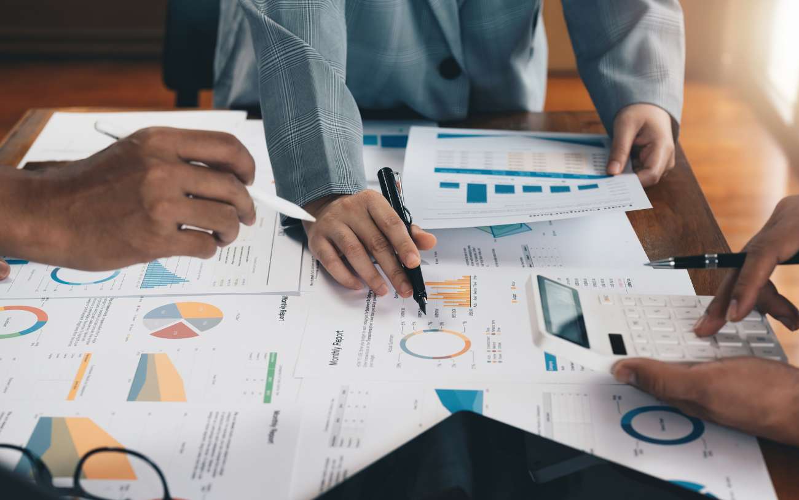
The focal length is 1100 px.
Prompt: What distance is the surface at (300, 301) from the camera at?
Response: approximately 0.826 m

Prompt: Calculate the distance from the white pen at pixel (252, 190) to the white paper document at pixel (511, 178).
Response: approximately 0.295 m

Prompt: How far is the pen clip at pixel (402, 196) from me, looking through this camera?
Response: approximately 0.878 m

